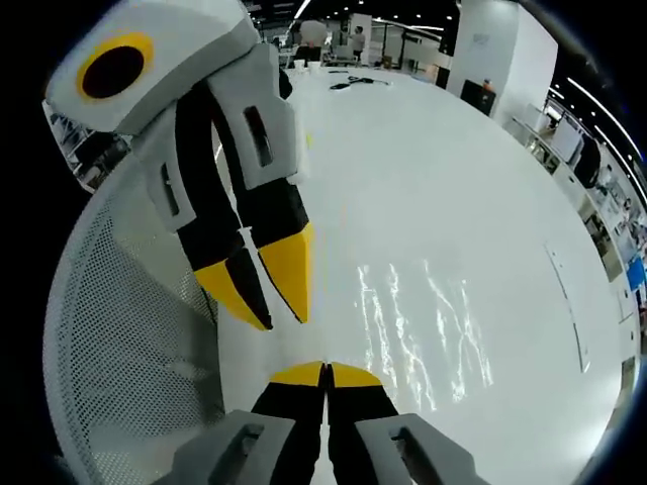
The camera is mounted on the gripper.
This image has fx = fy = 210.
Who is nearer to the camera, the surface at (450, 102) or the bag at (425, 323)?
The bag at (425, 323) is the nearer one.
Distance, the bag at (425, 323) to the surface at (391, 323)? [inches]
About 1.5 in, straight-line.
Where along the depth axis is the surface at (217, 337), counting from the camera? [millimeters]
Approximately 188 mm.
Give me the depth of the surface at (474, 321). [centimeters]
It's roughly 19.7 cm from the lens.
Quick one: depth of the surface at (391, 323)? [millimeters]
The camera is 201 mm from the surface at (391, 323).
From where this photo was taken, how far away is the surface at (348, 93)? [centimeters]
58.4 cm or so.
